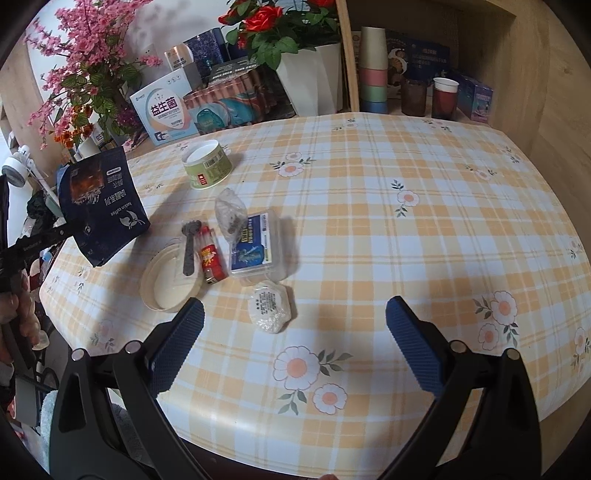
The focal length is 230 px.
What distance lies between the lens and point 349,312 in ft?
0.626

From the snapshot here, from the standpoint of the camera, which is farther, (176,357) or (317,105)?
(317,105)

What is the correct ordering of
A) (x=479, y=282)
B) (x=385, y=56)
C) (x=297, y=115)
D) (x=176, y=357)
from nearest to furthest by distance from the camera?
(x=176, y=357) → (x=479, y=282) → (x=385, y=56) → (x=297, y=115)

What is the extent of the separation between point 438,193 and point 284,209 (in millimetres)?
208

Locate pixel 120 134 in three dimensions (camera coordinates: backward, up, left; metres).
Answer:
(-0.777, 0.500, 0.857)

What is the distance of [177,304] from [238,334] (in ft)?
0.246

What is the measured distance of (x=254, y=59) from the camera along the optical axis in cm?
51.3

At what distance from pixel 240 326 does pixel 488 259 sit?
0.274 m

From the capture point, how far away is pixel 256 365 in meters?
0.174

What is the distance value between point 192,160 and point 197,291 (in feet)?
0.740

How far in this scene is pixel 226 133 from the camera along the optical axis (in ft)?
1.638

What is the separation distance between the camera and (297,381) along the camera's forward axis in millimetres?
160

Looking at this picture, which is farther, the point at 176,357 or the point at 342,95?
the point at 342,95

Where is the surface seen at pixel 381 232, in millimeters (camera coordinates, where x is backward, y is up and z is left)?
(-238, 4, -93)

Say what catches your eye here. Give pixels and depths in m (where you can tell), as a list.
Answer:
- clear plastic box [257,249]
- crumpled clear wrapper [230,212]
- red sachet [211,259]: 0.244 m
- small white wrapped packet [269,305]: 0.194 m
- green-labelled tub [207,166]: 0.335 m
- dark plastic spoon [190,246]: 0.248 m

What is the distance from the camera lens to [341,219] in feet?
0.852

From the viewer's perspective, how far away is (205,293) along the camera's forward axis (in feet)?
0.754

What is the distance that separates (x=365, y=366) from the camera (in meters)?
0.158
